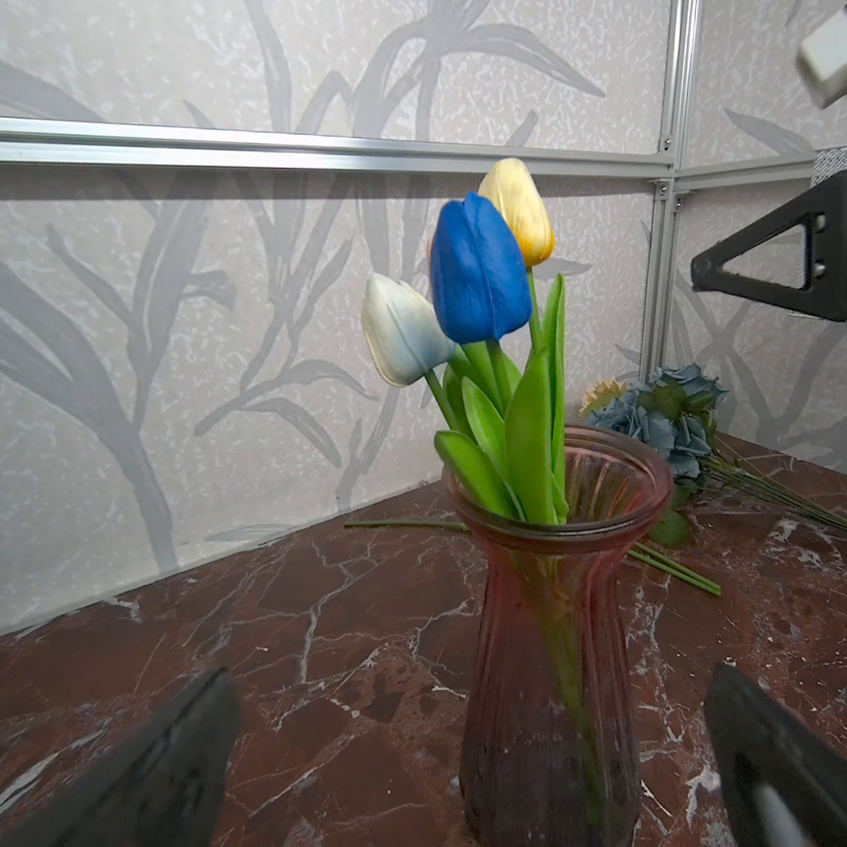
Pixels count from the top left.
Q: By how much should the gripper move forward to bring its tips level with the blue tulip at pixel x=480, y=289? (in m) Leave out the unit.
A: 0.077
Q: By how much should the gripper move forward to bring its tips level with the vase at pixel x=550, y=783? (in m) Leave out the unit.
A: 0.067
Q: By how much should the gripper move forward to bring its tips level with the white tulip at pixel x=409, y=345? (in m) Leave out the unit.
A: 0.120
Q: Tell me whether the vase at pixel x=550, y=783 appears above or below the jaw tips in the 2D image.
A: below
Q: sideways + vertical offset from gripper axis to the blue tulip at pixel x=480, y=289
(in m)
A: 0.003 to the right, then 0.058 up
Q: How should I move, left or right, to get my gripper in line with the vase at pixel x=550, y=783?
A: right
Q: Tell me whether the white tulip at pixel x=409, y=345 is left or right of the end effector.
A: left
